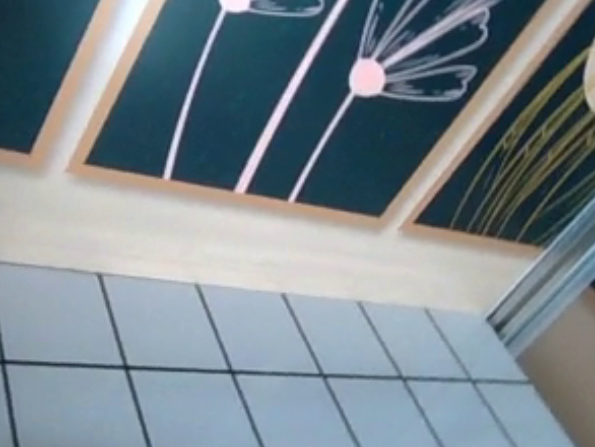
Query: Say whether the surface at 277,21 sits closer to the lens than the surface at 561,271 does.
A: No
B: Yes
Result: B: Yes
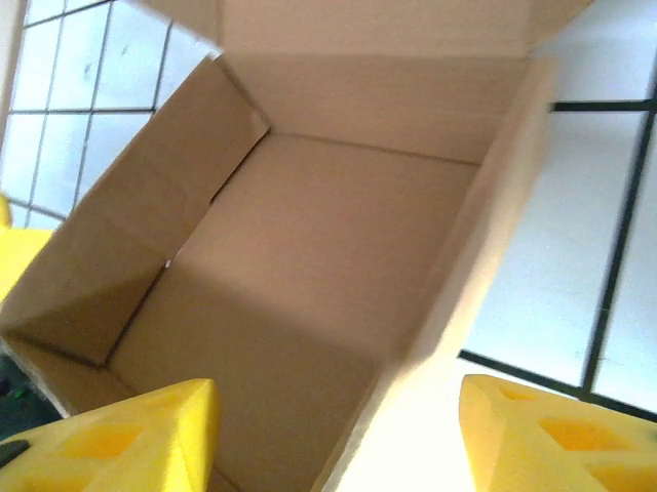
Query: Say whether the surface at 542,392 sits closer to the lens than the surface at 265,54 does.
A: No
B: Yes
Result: B: Yes
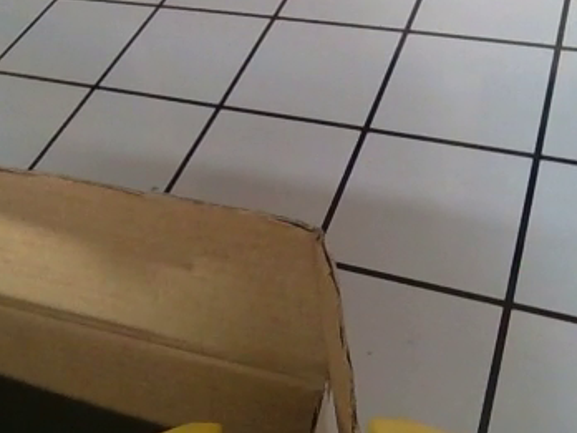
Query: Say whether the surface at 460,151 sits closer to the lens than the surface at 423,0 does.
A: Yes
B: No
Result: A: Yes
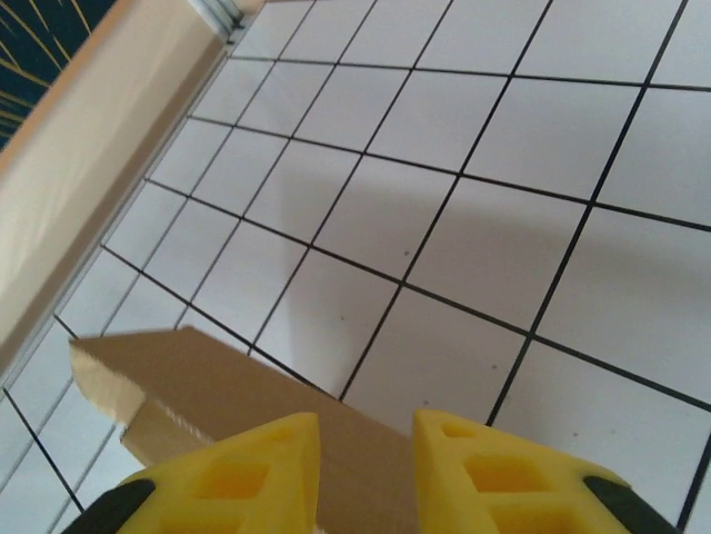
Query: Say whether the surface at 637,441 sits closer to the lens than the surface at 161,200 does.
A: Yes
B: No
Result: A: Yes
